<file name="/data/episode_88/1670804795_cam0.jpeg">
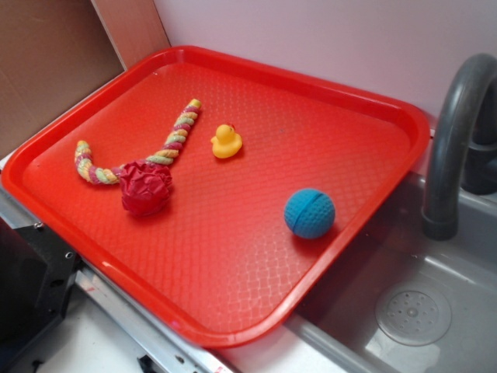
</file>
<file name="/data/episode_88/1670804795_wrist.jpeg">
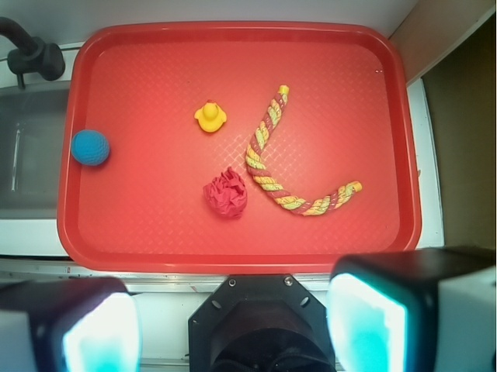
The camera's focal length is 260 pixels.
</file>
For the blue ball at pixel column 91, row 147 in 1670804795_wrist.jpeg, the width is 3.9 centimeters.
